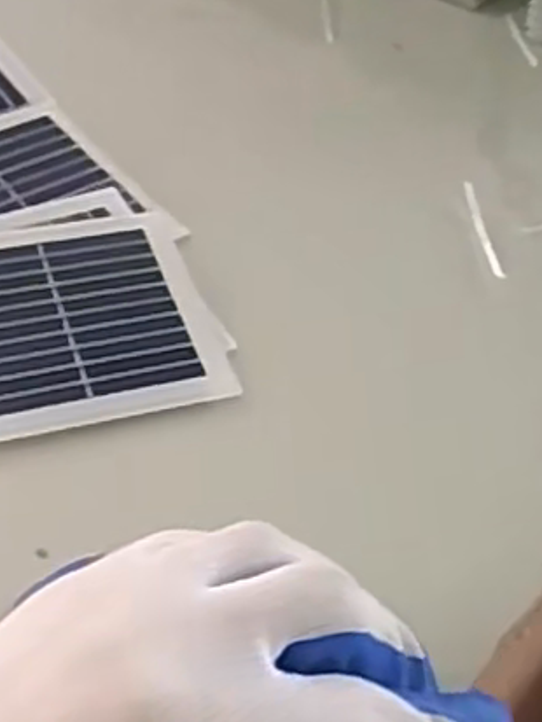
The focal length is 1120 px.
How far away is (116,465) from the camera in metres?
0.34

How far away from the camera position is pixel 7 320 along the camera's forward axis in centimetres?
37.8

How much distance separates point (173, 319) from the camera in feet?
1.26

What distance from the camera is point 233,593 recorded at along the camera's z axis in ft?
0.79

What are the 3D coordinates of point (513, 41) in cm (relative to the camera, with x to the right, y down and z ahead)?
(12.8, -16.9, 58.5)

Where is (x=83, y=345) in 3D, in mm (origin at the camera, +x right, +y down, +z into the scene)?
(-62, -5, 373)

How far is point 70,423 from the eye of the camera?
34.9 centimetres

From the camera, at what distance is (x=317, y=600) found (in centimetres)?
24.2

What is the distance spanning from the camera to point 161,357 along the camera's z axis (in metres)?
0.37

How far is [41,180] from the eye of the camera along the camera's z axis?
0.43 m

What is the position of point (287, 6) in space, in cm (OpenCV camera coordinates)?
(1.0, -22.2, 69.3)

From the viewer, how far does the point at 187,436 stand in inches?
13.87
